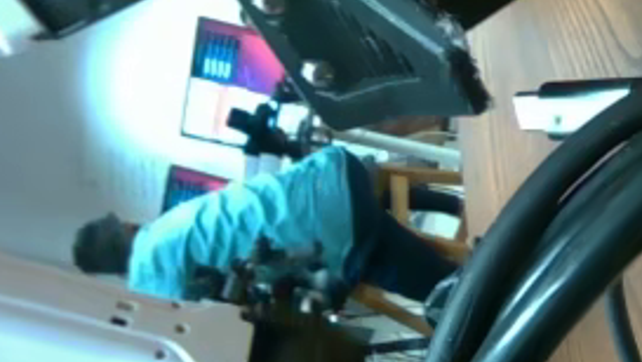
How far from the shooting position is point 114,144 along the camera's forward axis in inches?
122.26

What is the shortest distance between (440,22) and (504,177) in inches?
18.12

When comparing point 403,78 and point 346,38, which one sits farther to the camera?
point 346,38

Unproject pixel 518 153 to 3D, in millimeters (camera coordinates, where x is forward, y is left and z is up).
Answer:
(543, -145, 20)

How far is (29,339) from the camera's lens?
1.294 feet

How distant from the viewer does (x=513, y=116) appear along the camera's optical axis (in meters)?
0.58

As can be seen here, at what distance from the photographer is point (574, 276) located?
0.222ft

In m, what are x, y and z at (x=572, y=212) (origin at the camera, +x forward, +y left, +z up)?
(0.071, -0.024, -0.003)

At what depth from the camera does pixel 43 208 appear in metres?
3.21

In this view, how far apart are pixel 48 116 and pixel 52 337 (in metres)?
2.88

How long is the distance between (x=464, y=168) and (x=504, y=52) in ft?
0.37

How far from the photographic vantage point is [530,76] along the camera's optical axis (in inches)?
22.01

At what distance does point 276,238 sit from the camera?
171.0 cm

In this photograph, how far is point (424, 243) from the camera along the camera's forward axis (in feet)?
6.04

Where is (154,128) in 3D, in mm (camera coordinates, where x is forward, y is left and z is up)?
(3058, 610, 204)

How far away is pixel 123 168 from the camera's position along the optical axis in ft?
10.24

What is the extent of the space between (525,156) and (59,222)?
115.04 inches

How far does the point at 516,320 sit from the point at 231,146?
265.6cm

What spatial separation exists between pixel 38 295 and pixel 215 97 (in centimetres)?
233.4
